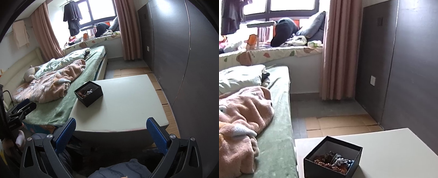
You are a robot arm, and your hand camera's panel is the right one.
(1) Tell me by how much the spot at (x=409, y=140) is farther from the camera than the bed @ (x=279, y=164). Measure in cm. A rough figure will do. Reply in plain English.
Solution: Relative to the camera, the spot at (x=409, y=140) is deeper than the bed @ (x=279, y=164) by 13 centimetres.
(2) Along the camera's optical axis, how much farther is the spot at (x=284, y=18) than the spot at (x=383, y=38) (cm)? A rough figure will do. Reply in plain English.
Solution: The spot at (x=284, y=18) is farther from the camera than the spot at (x=383, y=38) by 69 centimetres.
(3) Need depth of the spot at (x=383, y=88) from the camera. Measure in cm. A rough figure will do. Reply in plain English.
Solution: The camera sees the spot at (x=383, y=88) at a depth of 147 centimetres.
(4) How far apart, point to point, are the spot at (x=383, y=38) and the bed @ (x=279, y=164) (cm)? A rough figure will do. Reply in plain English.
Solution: The actual distance between the spot at (x=383, y=38) and the bed @ (x=279, y=164) is close to 140 centimetres.
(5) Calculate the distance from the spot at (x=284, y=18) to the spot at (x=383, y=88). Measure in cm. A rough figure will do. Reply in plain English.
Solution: The Euclidean distance from the spot at (x=284, y=18) to the spot at (x=383, y=88) measures 162 centimetres.
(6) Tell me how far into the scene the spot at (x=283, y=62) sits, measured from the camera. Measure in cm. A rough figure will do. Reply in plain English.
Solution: The spot at (x=283, y=62) has a depth from the camera of 186 centimetres.
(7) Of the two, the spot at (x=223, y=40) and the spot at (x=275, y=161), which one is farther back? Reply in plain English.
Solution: Measured from the camera, the farther of the spot at (x=223, y=40) and the spot at (x=275, y=161) is the spot at (x=223, y=40).
